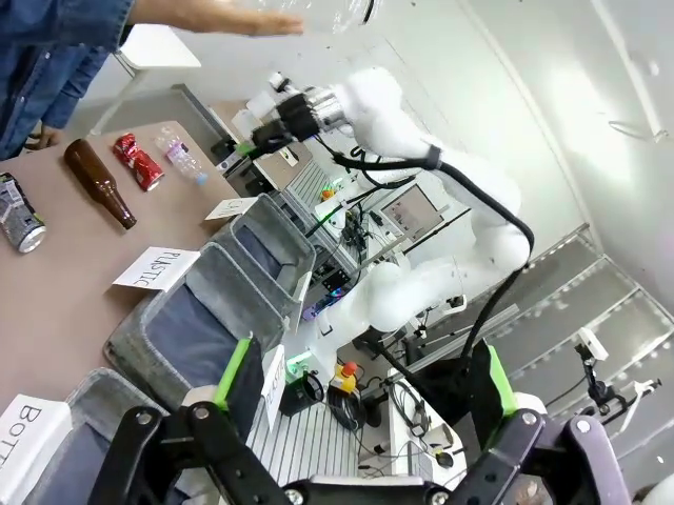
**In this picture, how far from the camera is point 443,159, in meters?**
approximately 0.695 meters

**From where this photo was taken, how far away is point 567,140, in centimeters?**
approximately 299.4 centimeters

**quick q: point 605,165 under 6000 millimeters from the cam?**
yes

